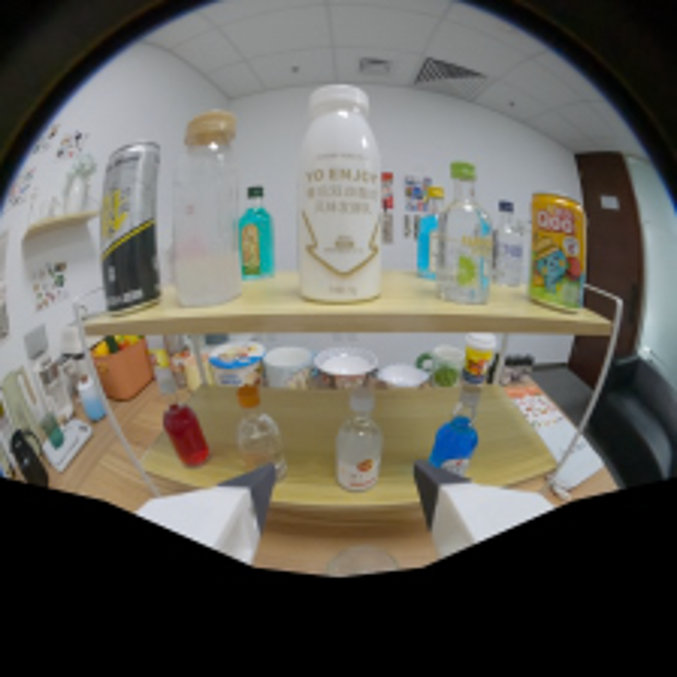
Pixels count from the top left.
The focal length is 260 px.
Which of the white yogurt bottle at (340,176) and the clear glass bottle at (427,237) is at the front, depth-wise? white yogurt bottle
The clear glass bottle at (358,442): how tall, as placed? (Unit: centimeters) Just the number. 9.8
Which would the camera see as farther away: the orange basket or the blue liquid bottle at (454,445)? orange basket
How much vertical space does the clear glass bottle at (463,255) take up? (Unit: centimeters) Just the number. 25.8
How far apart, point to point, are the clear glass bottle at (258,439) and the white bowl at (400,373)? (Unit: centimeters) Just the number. 52.5
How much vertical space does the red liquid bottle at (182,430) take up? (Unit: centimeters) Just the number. 6.9
